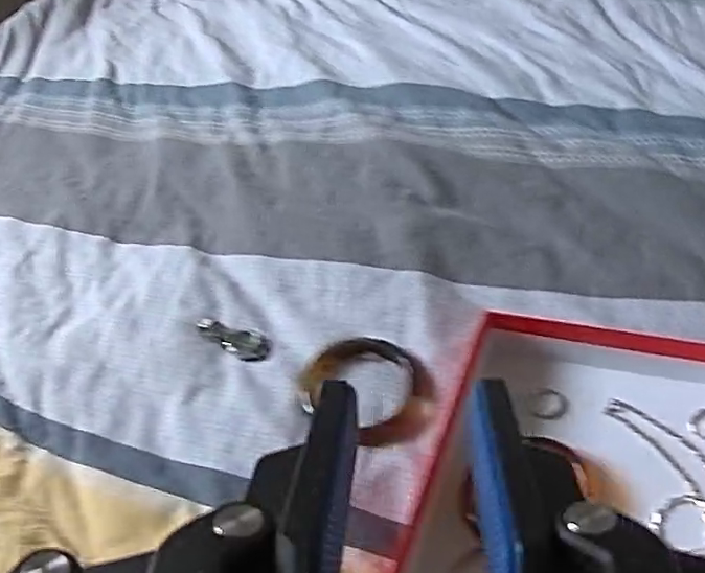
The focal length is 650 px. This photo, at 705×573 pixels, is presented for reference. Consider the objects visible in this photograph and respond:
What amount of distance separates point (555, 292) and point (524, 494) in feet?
1.234

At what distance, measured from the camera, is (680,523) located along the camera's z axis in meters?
0.314

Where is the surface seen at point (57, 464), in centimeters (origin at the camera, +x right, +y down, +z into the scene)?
(-20.6, 12.6, 40.2)

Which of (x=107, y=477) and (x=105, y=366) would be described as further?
(x=105, y=366)

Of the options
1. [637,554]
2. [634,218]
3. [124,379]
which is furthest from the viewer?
[634,218]

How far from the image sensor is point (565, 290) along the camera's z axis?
44.2cm

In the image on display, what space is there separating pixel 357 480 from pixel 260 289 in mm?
177

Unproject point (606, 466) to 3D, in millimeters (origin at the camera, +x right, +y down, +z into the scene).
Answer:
(148, 110, 350)

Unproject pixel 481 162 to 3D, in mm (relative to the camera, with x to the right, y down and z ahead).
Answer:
(114, -109, 552)

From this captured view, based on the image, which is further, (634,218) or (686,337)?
(634,218)

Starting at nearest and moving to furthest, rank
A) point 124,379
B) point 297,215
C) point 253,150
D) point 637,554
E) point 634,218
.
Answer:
point 637,554 < point 124,379 < point 634,218 < point 297,215 < point 253,150

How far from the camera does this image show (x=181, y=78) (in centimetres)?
75.3

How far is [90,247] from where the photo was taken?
0.552 m

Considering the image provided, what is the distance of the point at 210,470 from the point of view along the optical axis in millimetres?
384

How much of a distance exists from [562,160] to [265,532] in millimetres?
523

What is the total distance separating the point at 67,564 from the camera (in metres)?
0.072

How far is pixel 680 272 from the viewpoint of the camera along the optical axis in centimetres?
43.2

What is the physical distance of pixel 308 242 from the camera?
0.511m

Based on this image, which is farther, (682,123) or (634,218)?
(682,123)

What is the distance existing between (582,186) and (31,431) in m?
0.481

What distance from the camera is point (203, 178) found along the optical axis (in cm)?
60.0

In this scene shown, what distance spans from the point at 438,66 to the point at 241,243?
325mm

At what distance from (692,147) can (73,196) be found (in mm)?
614
